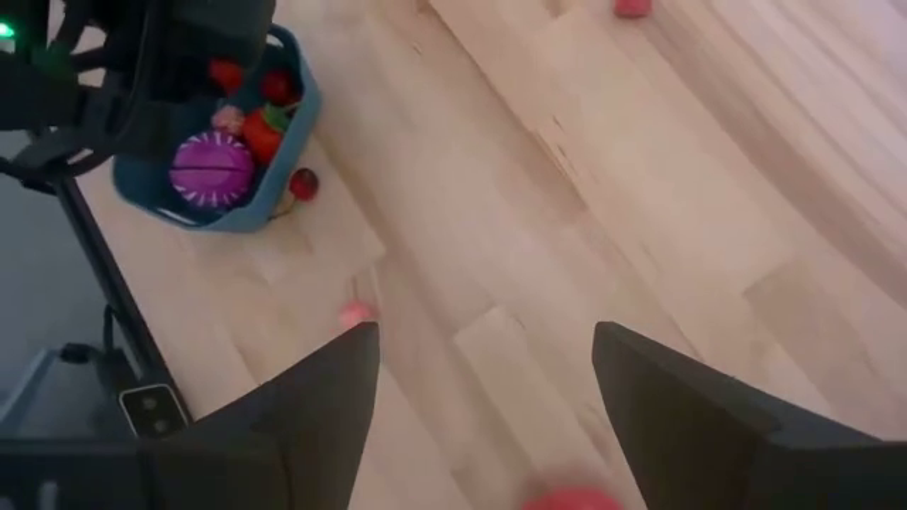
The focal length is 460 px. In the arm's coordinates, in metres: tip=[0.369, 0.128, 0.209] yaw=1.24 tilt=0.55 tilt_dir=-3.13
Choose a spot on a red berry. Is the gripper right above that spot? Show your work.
Red berry: at (303, 182)
Where the gripper would land: (528, 331)
Offset right in the image ≈ -0.164 m
Offset up in the image ≈ 0.111 m
Image right, in the arm's axes = (cos(yaw), sin(yaw)) = (cos(1.24), sin(1.24)) = (0.325, 0.946)
Image up, in the arm's axes = (-sin(yaw), cos(yaw)) = (-0.946, 0.325)
Move = offset right × image right + offset up × image up = -0.164 × (0.325, 0.946) + 0.111 × (-0.946, 0.325) = (-0.158, -0.119) m
Target = tip + move = (0.369, 0.128) + (-0.158, -0.119) = (0.211, 0.009) m
Distance to move = √((-0.158)² + (-0.119)²) = 0.198 m
Lined up (within 0.02 m)? 0.198 ≥ 0.02, so no
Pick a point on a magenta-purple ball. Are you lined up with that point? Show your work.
Magenta-purple ball: at (213, 172)
Where the gripper would land: (528, 331)
Offset right in the image ≈ -0.220 m
Offset up in the image ≈ 0.113 m
Image right, in the arm's axes = (cos(yaw), sin(yaw)) = (cos(1.24), sin(1.24)) = (0.325, 0.946)
Image up, in the arm's axes = (-sin(yaw), cos(yaw)) = (-0.946, 0.325)
Move = offset right × image right + offset up × image up = -0.220 × (0.325, 0.946) + 0.113 × (-0.946, 0.325) = (-0.178, -0.171) m
Target = tip + move = (0.369, 0.128) + (-0.178, -0.171) = (0.191, -0.043) m
Distance to move = √((-0.178)² + (-0.171)²) = 0.247 m
Lined up (within 0.02 m)? 0.247 ≥ 0.02, so no
